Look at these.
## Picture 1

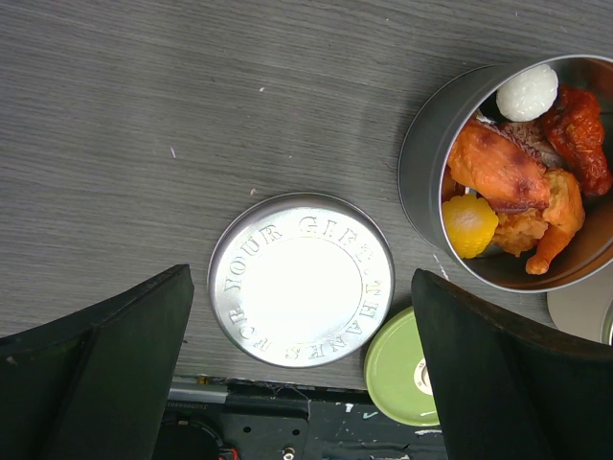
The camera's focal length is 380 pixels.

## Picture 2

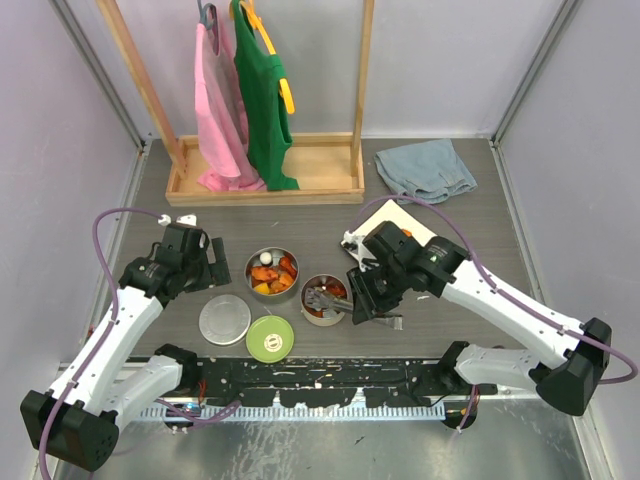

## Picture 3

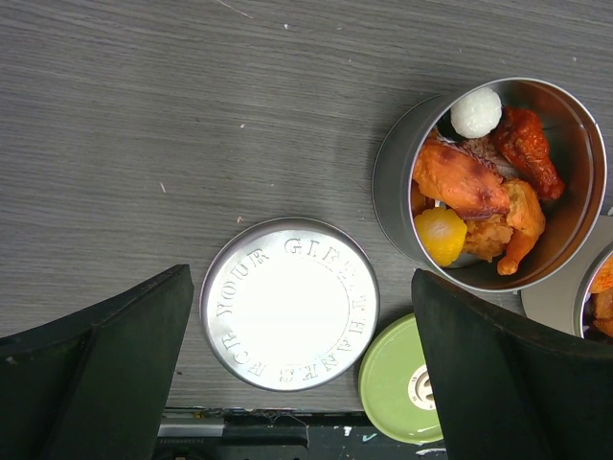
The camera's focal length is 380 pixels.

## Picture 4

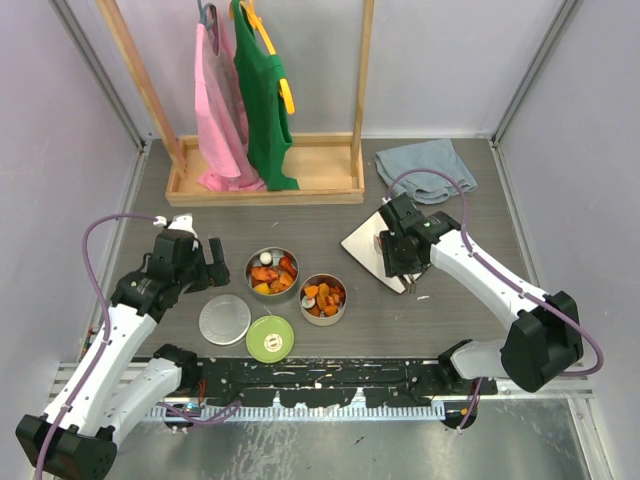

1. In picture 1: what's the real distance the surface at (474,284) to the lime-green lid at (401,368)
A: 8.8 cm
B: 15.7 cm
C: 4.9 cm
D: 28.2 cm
A
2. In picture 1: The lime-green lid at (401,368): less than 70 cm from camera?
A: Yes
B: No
A
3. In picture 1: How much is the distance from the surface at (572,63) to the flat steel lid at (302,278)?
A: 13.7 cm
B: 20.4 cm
B
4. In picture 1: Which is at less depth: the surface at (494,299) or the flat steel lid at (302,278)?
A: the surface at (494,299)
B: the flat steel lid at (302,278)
B
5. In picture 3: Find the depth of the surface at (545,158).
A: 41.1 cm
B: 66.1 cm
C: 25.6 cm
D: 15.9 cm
C
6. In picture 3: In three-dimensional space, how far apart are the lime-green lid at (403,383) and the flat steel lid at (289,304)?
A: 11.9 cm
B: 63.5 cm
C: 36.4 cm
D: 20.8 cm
A
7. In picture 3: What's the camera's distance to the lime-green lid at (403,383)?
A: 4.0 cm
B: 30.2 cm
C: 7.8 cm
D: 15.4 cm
B
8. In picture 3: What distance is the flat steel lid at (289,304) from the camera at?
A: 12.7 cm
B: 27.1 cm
B
